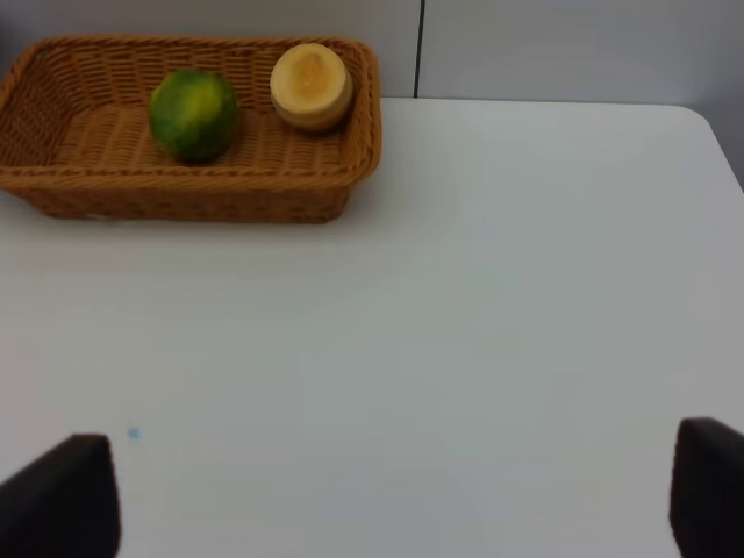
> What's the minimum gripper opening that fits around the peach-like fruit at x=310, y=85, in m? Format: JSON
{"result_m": 0.068}
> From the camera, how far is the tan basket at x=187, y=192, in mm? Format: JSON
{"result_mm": 489}
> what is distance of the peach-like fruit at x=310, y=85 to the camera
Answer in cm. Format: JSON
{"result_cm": 56.4}
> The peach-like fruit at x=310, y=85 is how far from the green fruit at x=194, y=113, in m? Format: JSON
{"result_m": 0.095}
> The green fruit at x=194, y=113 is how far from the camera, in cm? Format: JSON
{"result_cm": 53.6}
